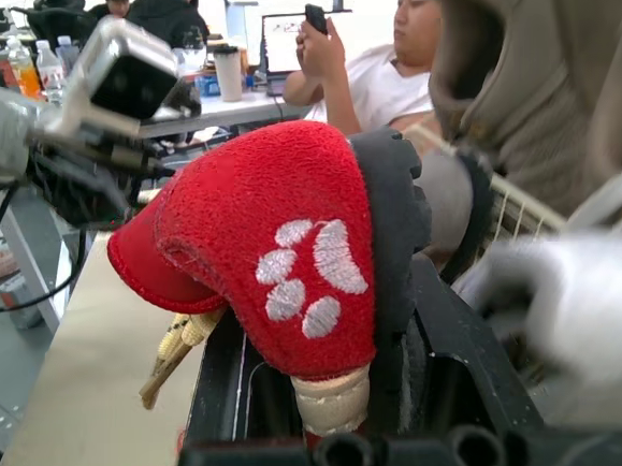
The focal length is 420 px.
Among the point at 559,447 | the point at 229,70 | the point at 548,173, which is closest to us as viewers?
the point at 559,447

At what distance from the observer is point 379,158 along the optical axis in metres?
0.063

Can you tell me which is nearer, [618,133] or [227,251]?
[227,251]

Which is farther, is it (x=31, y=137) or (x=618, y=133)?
(x=31, y=137)

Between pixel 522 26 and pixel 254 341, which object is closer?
pixel 254 341

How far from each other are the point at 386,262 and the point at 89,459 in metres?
0.316

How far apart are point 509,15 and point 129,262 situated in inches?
7.08

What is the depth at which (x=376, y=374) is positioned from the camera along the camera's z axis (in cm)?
6.5

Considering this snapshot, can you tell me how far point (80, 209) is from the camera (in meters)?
0.195

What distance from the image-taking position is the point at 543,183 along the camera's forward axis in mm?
197

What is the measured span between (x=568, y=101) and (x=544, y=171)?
3.2cm

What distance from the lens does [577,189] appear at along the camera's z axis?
191 millimetres

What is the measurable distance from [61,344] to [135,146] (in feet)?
0.814

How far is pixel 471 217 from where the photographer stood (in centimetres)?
20.0

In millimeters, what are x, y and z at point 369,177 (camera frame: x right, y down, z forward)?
(8, -8, 62)

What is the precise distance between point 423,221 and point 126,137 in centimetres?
22.3

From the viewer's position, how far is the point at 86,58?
23.2cm

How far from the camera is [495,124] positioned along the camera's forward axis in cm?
19.8

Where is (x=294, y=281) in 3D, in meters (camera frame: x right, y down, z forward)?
(-0.002, 0.007, 0.057)

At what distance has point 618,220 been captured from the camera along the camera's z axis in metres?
0.117

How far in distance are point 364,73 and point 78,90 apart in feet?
2.771

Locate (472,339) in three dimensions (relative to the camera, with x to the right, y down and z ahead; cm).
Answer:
(2.5, 1.7, 6.5)

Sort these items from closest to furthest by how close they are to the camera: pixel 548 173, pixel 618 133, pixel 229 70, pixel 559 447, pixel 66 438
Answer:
pixel 559 447
pixel 618 133
pixel 548 173
pixel 66 438
pixel 229 70
